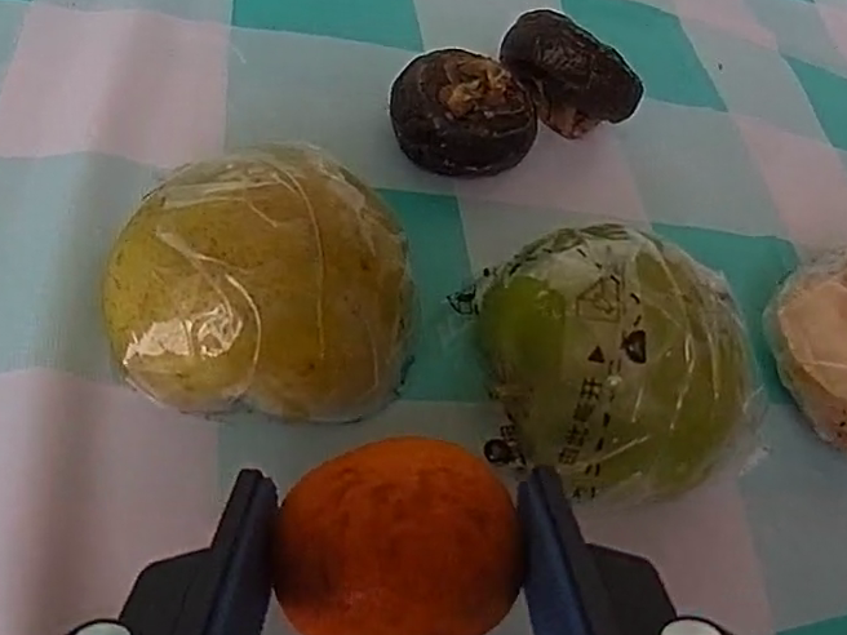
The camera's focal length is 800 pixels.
Which direction, right or left from the camera's perspective, does the green fruit seen at (x=615, y=349) travel if someone pushes it directly toward the pale fruit seen at (x=257, y=279)? left
If the green fruit seen at (x=615, y=349) were pushed a little toward the left edge of the frame, would it get farther from the centre? no
If the picture stays fixed, which way must the frame move to put the pale fruit seen at (x=257, y=279) in the centre, right or left? left
